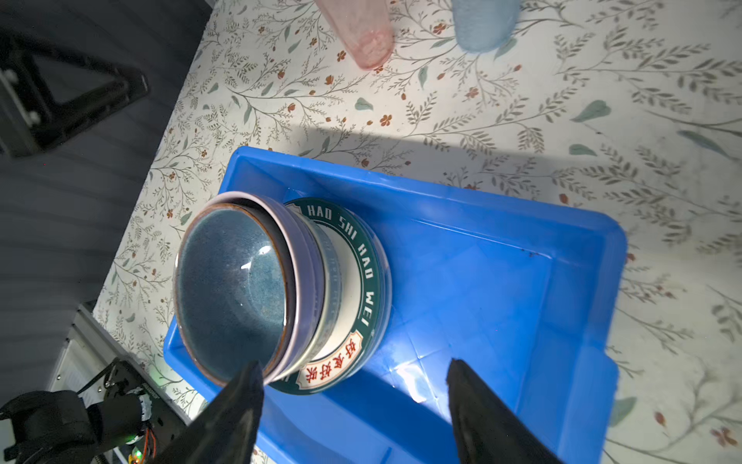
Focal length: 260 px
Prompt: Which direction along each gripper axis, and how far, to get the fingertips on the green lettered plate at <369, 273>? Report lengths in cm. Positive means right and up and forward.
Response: 1.5, -7.4, 15.8

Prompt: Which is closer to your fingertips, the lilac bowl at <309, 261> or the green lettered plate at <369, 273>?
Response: lilac bowl

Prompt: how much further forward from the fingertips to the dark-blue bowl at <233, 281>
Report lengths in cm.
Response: 16.5

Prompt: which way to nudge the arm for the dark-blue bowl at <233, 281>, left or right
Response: left

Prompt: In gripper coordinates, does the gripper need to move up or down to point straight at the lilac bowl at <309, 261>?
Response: down

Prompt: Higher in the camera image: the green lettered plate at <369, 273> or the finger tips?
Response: the green lettered plate at <369, 273>

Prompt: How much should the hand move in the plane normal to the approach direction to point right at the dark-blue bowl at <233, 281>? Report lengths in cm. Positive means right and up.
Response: -13.1, -8.9

